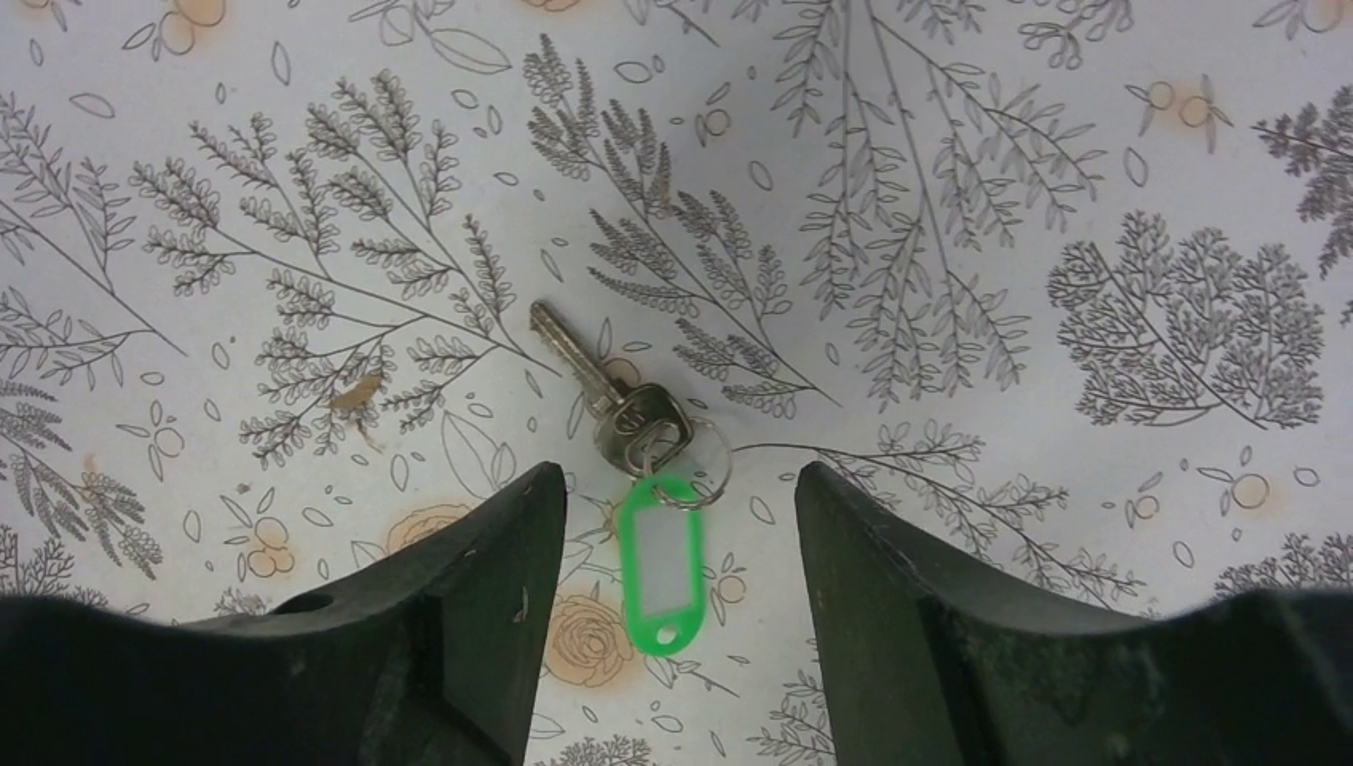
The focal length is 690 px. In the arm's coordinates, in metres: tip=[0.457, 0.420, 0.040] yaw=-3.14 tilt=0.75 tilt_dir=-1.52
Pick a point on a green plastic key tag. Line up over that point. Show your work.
Green plastic key tag: at (658, 565)
Going straight down, the gripper lands at: (685, 447)
Gap right in the picture ≈ -0.007 m
Gap up in the picture ≈ -0.030 m
Picture right, in the arm's axes = (cos(yaw), sin(yaw)) = (cos(-3.14), sin(-3.14)) = (-1.000, -0.002)
Picture up, in the arm's axes = (-sin(yaw), cos(yaw)) = (0.002, -1.000)
Move = gap right * picture right + gap up * picture up = -0.007 * (-1.000, -0.002) + (-0.030) * (0.002, -1.000) = (0.007, 0.030) m
Goal = tip + move = (0.457, 0.420) + (0.007, 0.030) = (0.464, 0.450) m
Length of the move = sqrt(0.007^2 + 0.030^2) = 0.031 m
Lined up already (within 0.02 m)? 0.031 >= 0.02, so no
